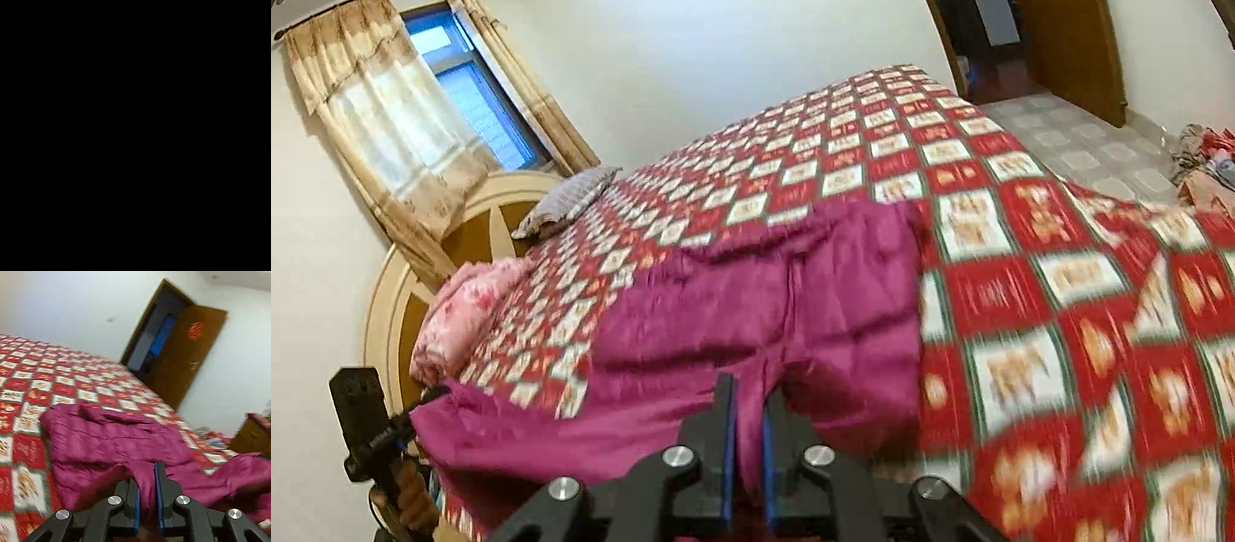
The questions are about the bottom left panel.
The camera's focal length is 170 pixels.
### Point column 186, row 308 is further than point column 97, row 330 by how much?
The camera's distance to point column 186, row 308 is greater than its distance to point column 97, row 330 by 0.4m.

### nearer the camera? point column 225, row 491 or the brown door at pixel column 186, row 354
Of the brown door at pixel column 186, row 354 and point column 225, row 491, the one nearer the lens is point column 225, row 491.

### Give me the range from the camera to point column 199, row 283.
Point column 199, row 283 lies at roughly 2.2m from the camera.

